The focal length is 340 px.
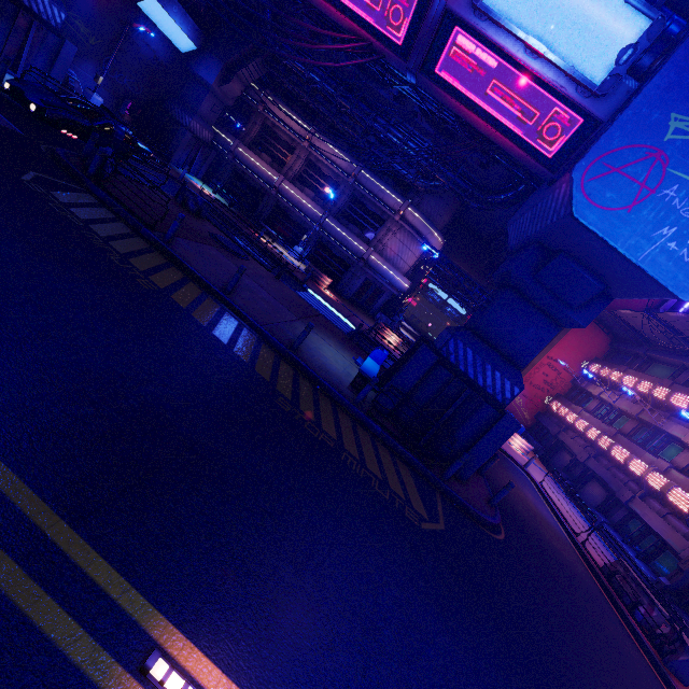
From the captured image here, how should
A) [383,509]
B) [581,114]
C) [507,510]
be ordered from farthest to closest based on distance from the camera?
1. [507,510]
2. [581,114]
3. [383,509]

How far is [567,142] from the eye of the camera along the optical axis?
336 inches

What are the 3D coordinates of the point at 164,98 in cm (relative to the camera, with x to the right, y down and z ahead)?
(-1418, -1935, 2709)

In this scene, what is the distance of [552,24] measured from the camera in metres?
7.53

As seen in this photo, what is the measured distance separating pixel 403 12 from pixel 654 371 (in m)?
29.8

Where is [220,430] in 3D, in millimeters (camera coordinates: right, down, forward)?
(-2175, 1497, 6027)

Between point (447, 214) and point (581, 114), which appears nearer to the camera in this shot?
point (581, 114)

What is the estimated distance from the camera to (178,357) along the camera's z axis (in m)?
6.95

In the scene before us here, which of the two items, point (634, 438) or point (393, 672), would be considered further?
point (634, 438)

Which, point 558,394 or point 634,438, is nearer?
point 634,438

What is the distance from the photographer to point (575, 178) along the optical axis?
25.8 ft

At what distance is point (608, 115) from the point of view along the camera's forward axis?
7816 mm

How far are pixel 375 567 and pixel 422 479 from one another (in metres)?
4.64

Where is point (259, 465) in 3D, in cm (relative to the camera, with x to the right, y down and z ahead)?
(-146, 210, 596)

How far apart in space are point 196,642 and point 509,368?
10960mm

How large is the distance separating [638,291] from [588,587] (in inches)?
406

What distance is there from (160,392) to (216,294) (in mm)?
5714

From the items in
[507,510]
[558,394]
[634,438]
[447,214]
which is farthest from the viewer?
[558,394]

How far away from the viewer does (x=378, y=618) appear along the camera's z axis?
4996mm

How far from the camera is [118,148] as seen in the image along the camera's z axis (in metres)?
15.6

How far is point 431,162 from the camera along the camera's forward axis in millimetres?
20422

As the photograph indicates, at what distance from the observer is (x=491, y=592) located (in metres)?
7.57

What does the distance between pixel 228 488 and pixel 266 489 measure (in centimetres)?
70
